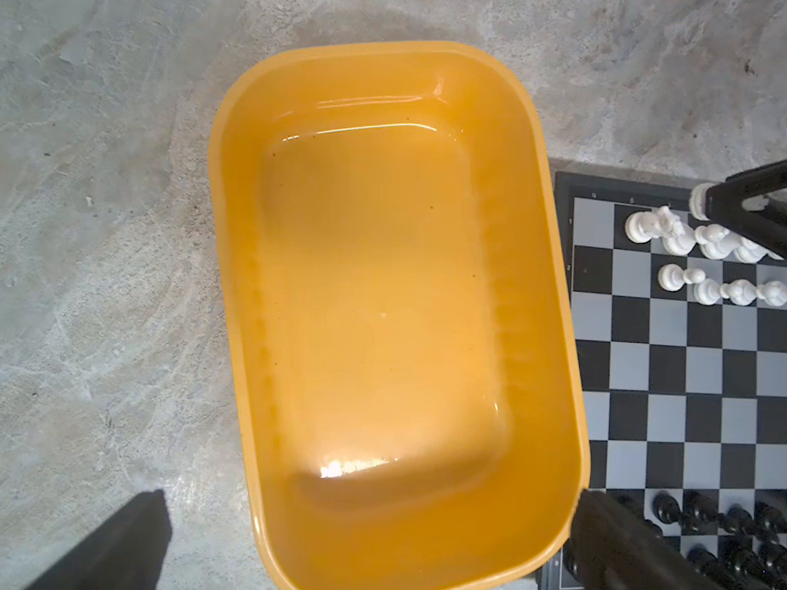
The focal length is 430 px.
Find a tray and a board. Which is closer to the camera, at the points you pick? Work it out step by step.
Tray: pixel (228, 255), depth ≈ 18.9 cm
Board: pixel (712, 389), depth ≈ 28.2 cm
Comparison: 18.9 < 28.2
Closer: tray
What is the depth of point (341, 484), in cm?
25.7
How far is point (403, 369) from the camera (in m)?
0.267
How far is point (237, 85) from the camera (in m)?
0.195
